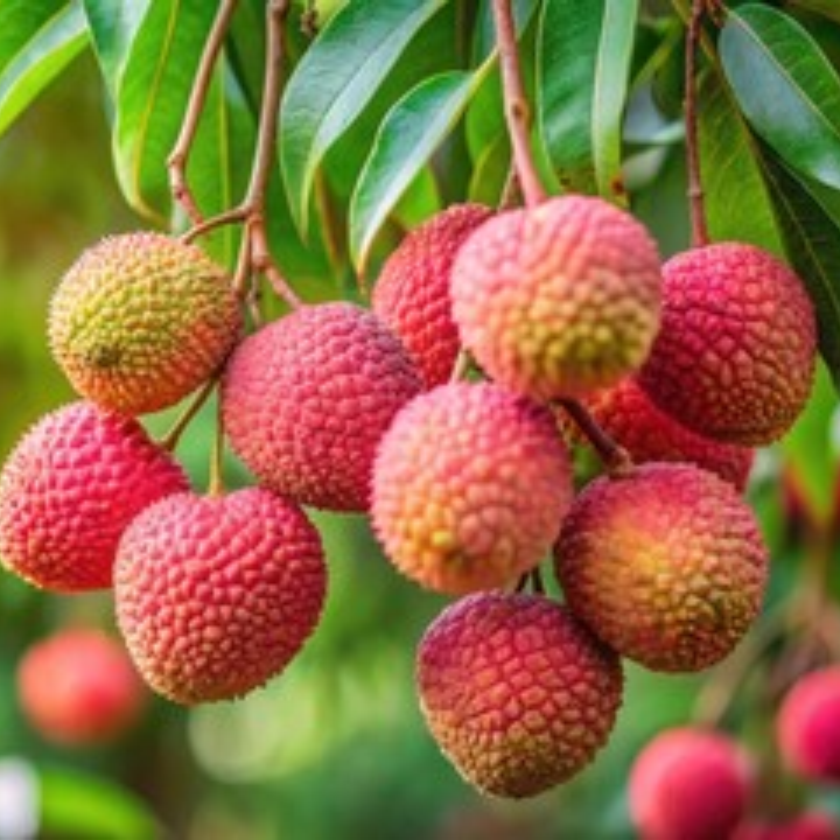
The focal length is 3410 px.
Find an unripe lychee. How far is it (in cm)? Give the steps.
Location: (663, 565)
Edges: (579, 498), (750, 628)
Size in pixels = √((750 - 579)² + (628 - 498)²) = 215 px
Physical size ≈ 3.4 cm
Depth = focal length · physical size / size in pixels = 3410 · 3.4 / 215 = 53.9 cm
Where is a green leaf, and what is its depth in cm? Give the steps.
Location: (407, 152)
Edges: (351, 250), (484, 64)
Size in pixels = √((484 - 351)² + (250 - 64)²) = 229 px
Physical size ≈ 4.0 cm
Depth = focal length · physical size / size in pixels = 3410 · 4.0 / 229 = 59.6 cm
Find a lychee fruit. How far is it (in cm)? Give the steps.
Location: (558, 295)
Edges: (456, 316), (659, 274)
Size in pixels = √((659 - 456)² + (316 - 274)²) = 207 px
Physical size ≈ 3.1 cm
Depth = focal length · physical size / size in pixels = 3410 · 3.1 / 207 = 51.1 cm
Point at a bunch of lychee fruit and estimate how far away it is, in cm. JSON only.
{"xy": [432, 463], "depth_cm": 51.8}
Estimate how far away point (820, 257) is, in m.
0.605
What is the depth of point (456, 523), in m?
0.516
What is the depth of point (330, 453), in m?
0.560
